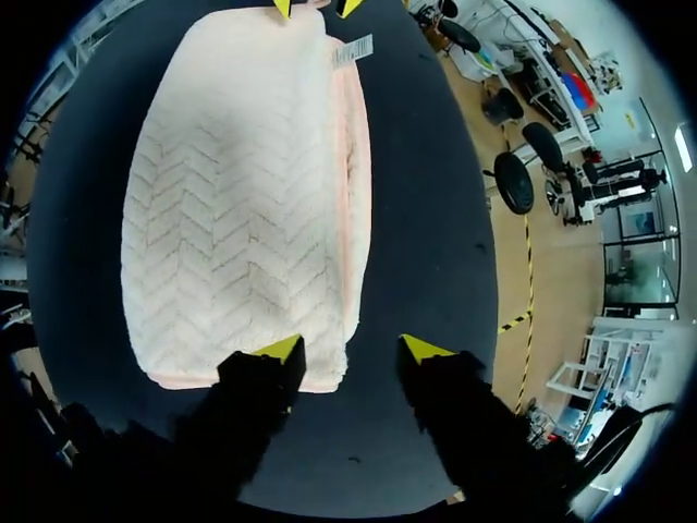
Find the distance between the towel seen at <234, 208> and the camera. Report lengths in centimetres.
around 15.1 centimetres
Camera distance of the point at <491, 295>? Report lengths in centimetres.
around 22.8 centimetres
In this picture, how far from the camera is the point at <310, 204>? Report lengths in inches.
around 6.6 inches
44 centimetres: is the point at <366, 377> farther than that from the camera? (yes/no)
no
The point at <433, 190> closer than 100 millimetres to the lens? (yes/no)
no
